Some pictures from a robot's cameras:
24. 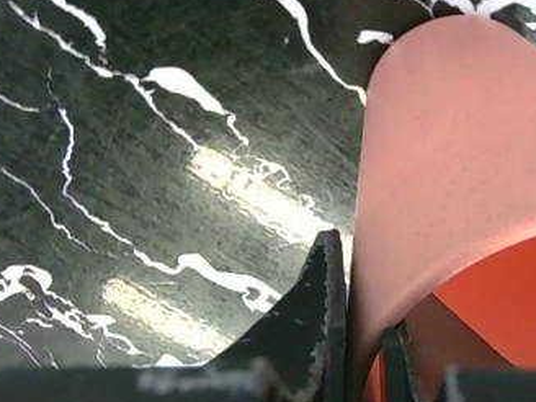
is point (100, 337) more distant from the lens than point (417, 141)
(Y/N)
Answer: Y
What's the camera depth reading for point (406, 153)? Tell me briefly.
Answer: I'd estimate 12.2 cm.
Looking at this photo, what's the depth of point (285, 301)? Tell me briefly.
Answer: About 10.3 cm.
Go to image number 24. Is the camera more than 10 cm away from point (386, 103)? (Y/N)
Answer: Y
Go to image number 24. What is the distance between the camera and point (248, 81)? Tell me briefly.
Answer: 21.3 cm, roughly.
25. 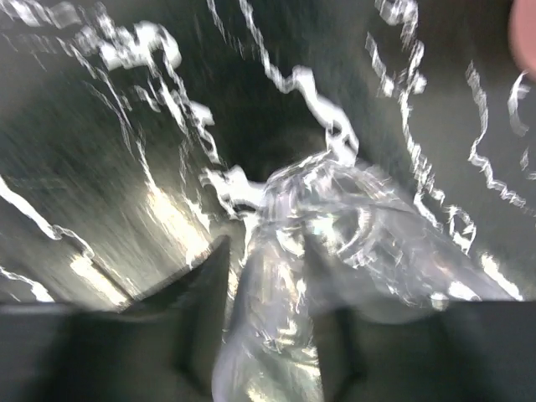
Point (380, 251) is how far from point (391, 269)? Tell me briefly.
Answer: ~1.3 cm
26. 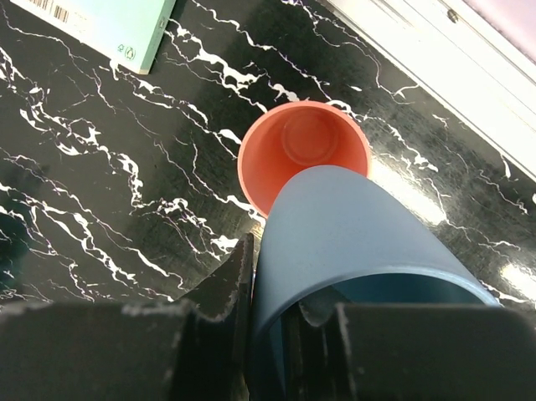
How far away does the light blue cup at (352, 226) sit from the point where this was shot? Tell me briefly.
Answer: Maybe 10.4 cm.
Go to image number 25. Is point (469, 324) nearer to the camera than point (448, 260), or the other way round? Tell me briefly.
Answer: Should be point (469, 324).
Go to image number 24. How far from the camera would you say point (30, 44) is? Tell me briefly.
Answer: Looks like 21.3 cm.
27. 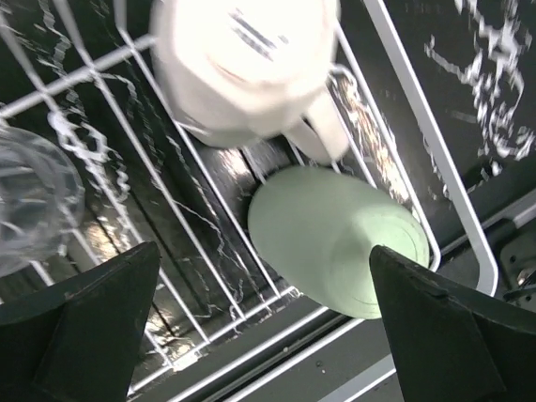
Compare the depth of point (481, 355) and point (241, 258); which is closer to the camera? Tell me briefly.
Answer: The closer one is point (481, 355).
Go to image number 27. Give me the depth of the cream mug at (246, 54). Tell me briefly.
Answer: 13.0 cm from the camera.
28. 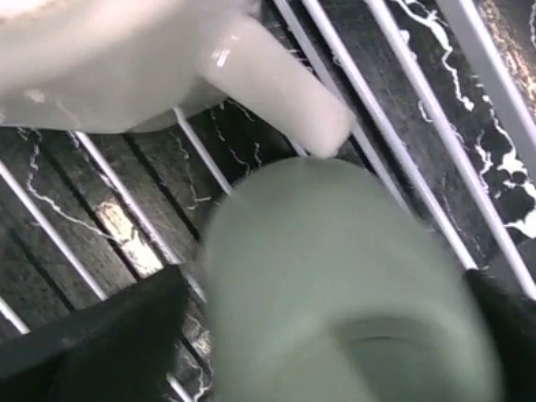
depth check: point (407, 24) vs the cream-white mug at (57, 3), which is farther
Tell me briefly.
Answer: Point (407, 24), I'd say.
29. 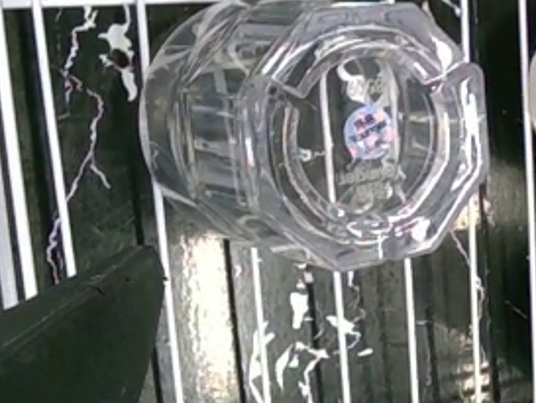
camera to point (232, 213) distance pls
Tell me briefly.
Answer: The depth is 19.2 cm.
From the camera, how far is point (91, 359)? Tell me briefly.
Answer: It's about 11.8 cm away.
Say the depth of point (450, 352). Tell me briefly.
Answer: Its depth is about 32.6 cm.
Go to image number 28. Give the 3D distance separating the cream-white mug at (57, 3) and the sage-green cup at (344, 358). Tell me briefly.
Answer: Looks like 7.1 cm.
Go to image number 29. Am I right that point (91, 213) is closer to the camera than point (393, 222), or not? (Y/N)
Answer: N
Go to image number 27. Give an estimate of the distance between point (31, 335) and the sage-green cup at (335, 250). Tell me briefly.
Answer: 11.2 cm
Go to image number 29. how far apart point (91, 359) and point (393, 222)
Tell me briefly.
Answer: I'd say 9.1 cm.
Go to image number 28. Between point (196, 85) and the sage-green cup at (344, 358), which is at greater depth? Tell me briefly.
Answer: Looks like point (196, 85).
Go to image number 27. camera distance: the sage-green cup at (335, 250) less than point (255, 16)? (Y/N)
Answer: N
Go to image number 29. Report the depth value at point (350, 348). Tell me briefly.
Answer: Estimated at 31.3 cm.
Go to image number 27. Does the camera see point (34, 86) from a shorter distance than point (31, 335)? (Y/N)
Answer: N
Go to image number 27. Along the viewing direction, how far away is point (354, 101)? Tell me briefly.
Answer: Roughly 27.6 cm from the viewpoint.
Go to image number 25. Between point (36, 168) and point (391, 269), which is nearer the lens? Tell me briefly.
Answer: Point (36, 168) sits closer.
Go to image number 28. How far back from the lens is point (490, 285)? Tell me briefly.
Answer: 12.7 cm from the camera.
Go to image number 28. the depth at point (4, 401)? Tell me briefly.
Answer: It's about 7.1 cm away.
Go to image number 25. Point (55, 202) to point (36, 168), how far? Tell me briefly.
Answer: Close to 1.8 cm.
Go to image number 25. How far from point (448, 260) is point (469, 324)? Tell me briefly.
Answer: approx 16.8 cm
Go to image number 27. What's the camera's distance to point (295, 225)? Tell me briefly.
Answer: 18.2 cm.
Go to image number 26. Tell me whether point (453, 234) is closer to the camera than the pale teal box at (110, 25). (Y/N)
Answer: N
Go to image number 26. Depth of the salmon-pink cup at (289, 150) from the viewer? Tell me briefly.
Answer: Roughly 33.2 cm from the viewpoint.
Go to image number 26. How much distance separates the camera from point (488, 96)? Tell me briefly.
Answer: 29.8 cm or so.
